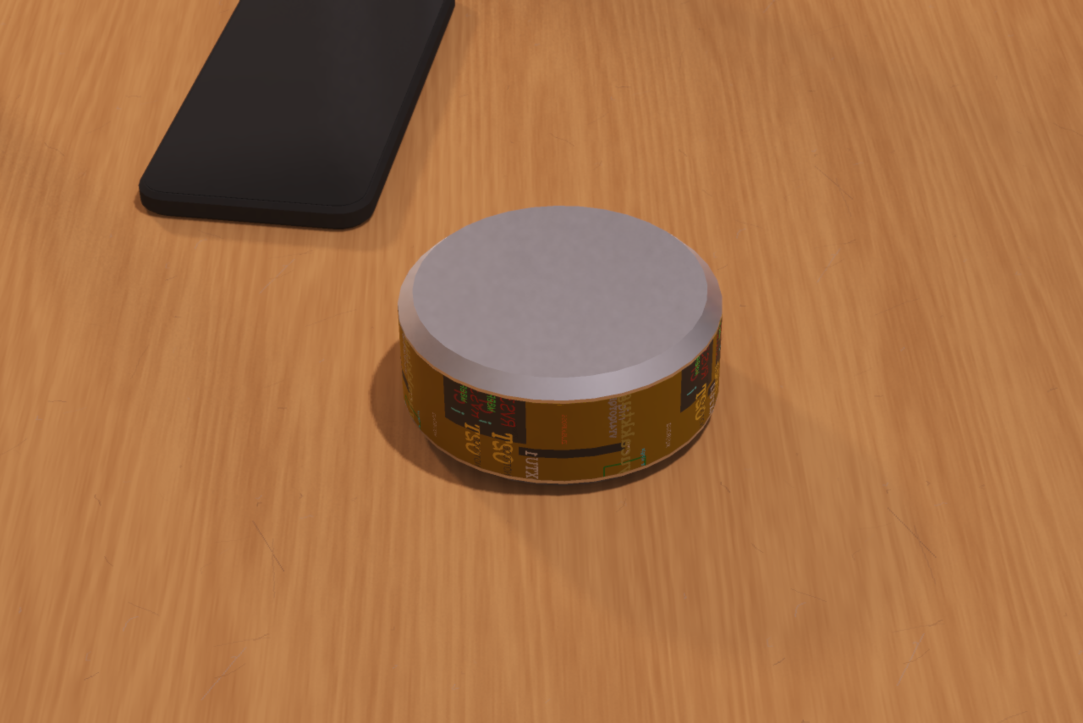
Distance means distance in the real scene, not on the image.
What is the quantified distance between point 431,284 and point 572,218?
48 mm

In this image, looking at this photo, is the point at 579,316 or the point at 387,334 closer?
the point at 579,316

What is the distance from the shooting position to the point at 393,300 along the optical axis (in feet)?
2.088

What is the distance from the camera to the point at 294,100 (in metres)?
0.710

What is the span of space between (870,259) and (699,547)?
0.136 meters

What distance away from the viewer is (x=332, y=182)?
0.671m

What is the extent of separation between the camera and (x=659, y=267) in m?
0.587

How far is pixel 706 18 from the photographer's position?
76.6cm

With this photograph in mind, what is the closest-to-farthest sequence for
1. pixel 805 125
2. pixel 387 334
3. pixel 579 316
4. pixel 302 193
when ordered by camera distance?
pixel 579 316
pixel 387 334
pixel 302 193
pixel 805 125

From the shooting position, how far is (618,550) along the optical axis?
0.551 meters

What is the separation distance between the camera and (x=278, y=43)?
739 millimetres

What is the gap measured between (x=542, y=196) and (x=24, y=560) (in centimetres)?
20.6

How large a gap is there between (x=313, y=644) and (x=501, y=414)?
7.5cm

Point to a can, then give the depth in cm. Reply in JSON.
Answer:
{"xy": [560, 344], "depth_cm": 56.0}

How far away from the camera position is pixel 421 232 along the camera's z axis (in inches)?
26.13

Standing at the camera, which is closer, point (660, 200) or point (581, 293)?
point (581, 293)

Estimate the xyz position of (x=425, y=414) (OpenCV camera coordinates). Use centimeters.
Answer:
(-3.0, 1.4, 57.6)

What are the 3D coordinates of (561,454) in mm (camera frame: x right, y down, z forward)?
(5, 23, 559)
